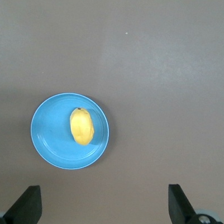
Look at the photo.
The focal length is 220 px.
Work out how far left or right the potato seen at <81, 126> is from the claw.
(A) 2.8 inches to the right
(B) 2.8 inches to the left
B

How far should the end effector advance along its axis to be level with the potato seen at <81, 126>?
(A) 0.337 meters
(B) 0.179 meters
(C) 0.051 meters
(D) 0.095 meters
A

